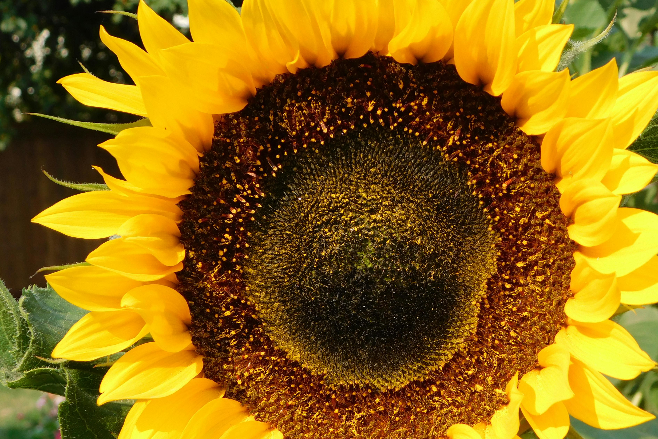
(1) What's the distance between the curled petal at (487, 40) and the yellow petal at (100, 214)? No need to be exact.
Solution: 16 centimetres.
(2) Looking at the picture, what's the actual width of the sunflower center at (369, 259)? No need to be exact.
Solution: 10 centimetres.
(3) Estimate how far the green sepal at (95, 125) lies from the flower disc at (373, 255) in the physical scene. No need to be exact.
Solution: 11 centimetres.
